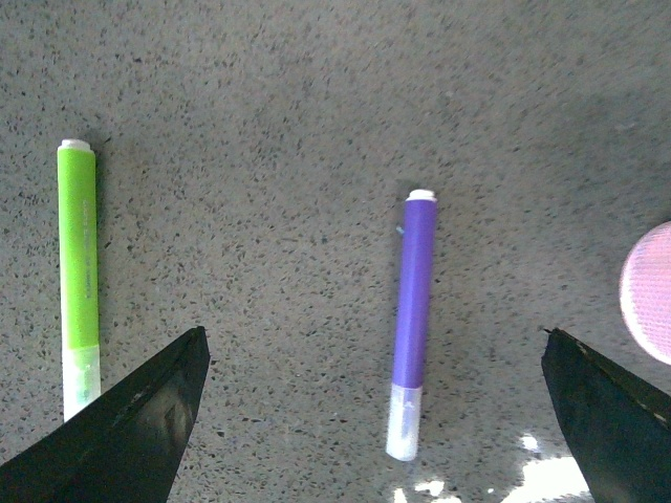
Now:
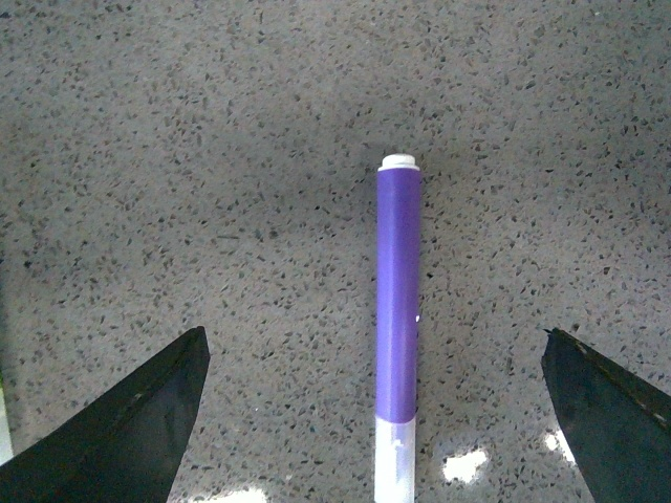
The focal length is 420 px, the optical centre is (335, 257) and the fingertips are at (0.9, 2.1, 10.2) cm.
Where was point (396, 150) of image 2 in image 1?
[419, 186]
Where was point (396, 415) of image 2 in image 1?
[409, 383]
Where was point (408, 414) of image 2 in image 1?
[418, 383]
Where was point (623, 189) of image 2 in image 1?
[577, 229]
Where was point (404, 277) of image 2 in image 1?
[421, 281]
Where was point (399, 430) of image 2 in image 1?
[411, 394]
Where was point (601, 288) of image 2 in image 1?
[560, 300]
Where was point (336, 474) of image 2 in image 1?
[356, 431]
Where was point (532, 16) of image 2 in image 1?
[519, 101]
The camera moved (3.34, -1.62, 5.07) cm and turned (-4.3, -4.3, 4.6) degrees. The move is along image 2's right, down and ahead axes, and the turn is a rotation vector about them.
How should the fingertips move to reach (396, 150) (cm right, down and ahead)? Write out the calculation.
Match in image 1: (419, 186)
Lens distortion: small
Without the rotation = (419, 186) rotated by (4.3, 4.3, -4.6) degrees = (446, 143)
Disparity in x = 446 − 396 = 50 px
Pixels from centre = 446 − 335 = 111 px
Depth = (focal length × move right − pixels from centre × move ahead) / disparity = (420 × 3.34 − 111 × 5.07) / 50 = (1402.8 − 562.77) / 50 = 840.03 / 50 = 16.8 cm
Right of the camera = (x − centre x) × depth / focal length = (396 − 335) × 16.8 / 420 = 2.4 cm
Down from the camera = (y − centre y) × depth / focal length = (150 − 257) × 16.8 / 420 = -4.3 cm
From the fingertips = (right, down, depth) − fingertips = (2.4, -4.3, 16.8) − (0.9, 2.1, 10.2) = (1.5, -6.4, 6.6) cm
If I closed now, would that point be between the fingertips? no
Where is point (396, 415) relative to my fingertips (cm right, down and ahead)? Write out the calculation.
Match in image 1: (409, 383)
Lens distortion: small
Without the rotation = (409, 383) rotated by (4.3, 4.3, -4.6) degrees = (449, 344)
Disparity in y = 344 − 415 = -71 px
Pixels from centre = 344 − 257 = 87 px
Depth = (focal length × move down − pixels from centre × move ahead) / disparity = (420 × (-1.62) − 87 × 5.07) / (-71) = (-680.4 − 441.09) / (-71) = -1121.49 / (-71) = 15.8 cm
Right of the camera = (x − centre x) × depth / focal length = (396 − 335) × 15.8 / 420 = 2.3 cm
Down from the camera = (y − centre y) × depth / focal length = (415 − 257) × 15.8 / 420 = 5.9 cm
From the fingertips = (right, down, depth) − fingertips = (2.3, 5.9, 15.8) − (0.9, 2.1, 10.2) = (1.4, 3.8, 5.6) cm
If I closed now, would that point be between the fingertips? no
